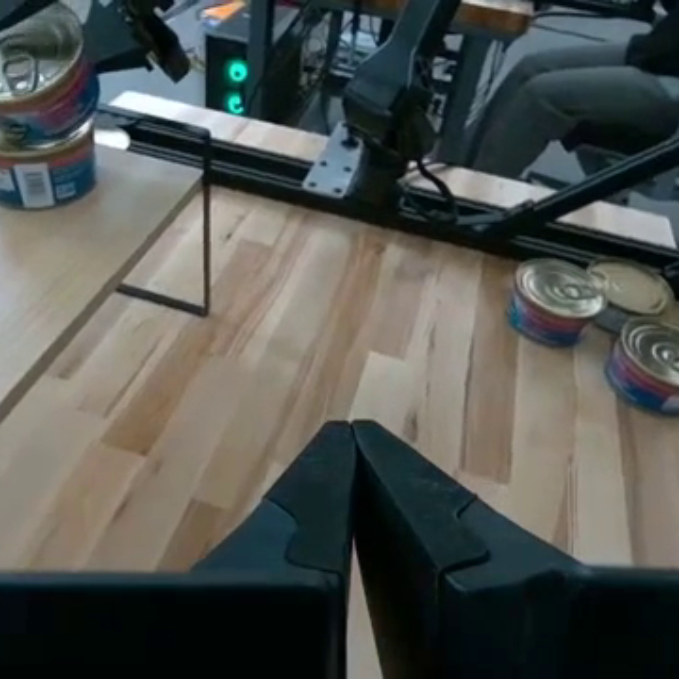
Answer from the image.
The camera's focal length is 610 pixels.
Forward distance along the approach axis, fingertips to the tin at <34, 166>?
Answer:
12.0 inches
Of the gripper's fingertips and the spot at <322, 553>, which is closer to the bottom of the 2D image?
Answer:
The spot at <322, 553>
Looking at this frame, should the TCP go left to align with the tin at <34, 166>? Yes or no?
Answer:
Yes
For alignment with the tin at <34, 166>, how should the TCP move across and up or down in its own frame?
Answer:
Left: 7.1 inches; up: 1.2 inches
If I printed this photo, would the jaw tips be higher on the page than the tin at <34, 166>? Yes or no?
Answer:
No
